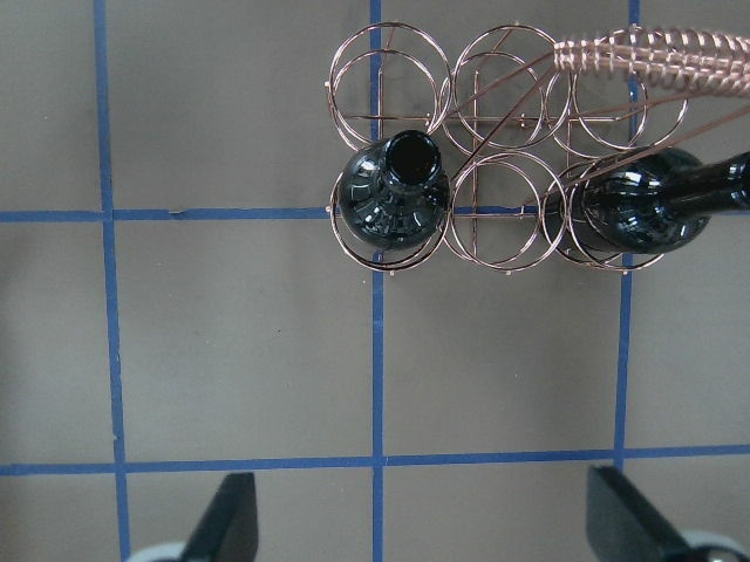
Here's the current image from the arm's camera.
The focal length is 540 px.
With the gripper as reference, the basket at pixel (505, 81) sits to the right.
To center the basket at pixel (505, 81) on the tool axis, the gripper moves 104 millimetres right and 209 millimetres up.
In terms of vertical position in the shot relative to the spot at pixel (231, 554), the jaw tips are further up.
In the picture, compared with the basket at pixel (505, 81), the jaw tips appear lower.
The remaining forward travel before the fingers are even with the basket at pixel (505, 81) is 356 millimetres.
